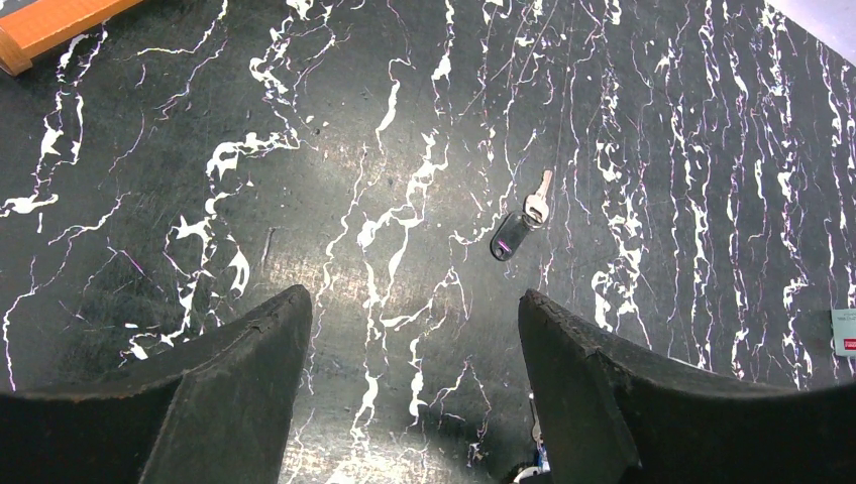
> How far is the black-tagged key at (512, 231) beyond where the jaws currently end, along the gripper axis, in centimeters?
15.8 cm
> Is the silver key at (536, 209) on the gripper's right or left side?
Right
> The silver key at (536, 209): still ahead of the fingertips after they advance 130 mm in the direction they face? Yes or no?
Yes
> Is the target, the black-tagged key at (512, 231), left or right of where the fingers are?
Right
